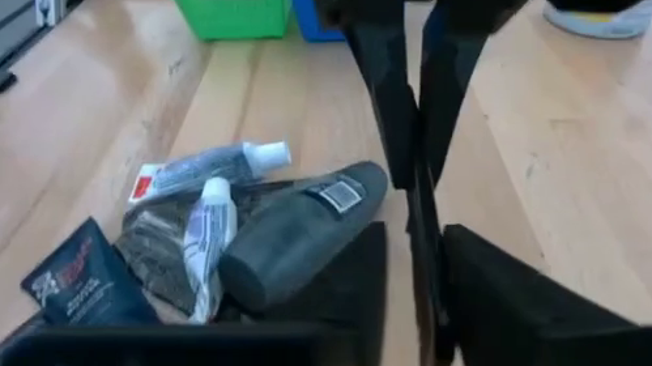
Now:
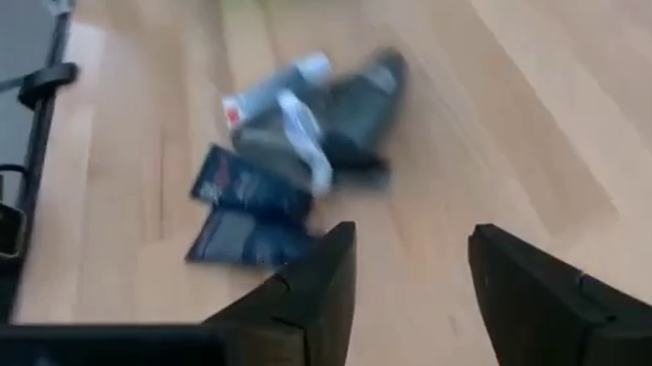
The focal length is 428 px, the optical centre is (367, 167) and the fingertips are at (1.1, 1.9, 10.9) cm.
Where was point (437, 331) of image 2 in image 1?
out of view
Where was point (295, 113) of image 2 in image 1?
[213, 211]
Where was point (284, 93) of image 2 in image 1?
[216, 178]
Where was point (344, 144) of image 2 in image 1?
[248, 278]
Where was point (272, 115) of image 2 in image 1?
[185, 204]
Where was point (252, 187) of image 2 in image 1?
[89, 305]
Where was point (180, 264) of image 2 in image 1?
out of view
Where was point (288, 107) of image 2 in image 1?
[208, 200]
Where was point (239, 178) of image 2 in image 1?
[85, 283]
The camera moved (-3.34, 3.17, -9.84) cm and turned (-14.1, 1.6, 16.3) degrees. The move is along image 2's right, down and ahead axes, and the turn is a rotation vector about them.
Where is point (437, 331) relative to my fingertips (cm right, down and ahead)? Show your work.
Same point in image 1: out of view, so can't triangulate
Estimated depth ≈ 25.0 cm
Right of the camera = (x - centre x) · depth / focal length = (437 - 367) · 25.0 / 428 = 4.1 cm
Down from the camera = (y - centre y) · depth / focal length = (331 - 167) · 25.0 / 428 = 9.6 cm
Offset = (right, down, depth) - fingertips = (4.1, 9.6, 25.0) - (1.1, 1.9, 10.9) = (3.0, 7.7, 14.1) cm
Is that point where the fingertips would close? no
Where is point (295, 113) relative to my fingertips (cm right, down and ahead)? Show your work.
Same point in image 1: (213, 211)
Lens distortion: small
With the camera's turn undone = (213, 211) rotated by (14.1, -1.6, -16.3) degrees = (204, 150)
Disparity in x = 204 - 295 = -91 px
Pixels from centre = 204 - 367 = -163 px
Depth = (focal length · move right - pixels from centre · move ahead) / disparity = (428 · (-3.34) - (-163) · (-9.84)) / (-91) = (-1429.52 - 1603.92) / (-91) = -3033.44 / (-91) = 33.3 cm
Right of the camera = (x - centre x) · depth / focal length = (295 - 367) · 33.3 / 428 = -5.6 cm
Down from the camera = (y - centre y) · depth / focal length = (113 - 167) · 33.3 / 428 = -4.2 cm
Offset = (right, down, depth) - fingertips = (-5.6, -4.2, 33.3) - (1.1, 1.9, 10.9) = (-6.7, -6.1, 22.4) cm
Is that point where the fingertips would close? no
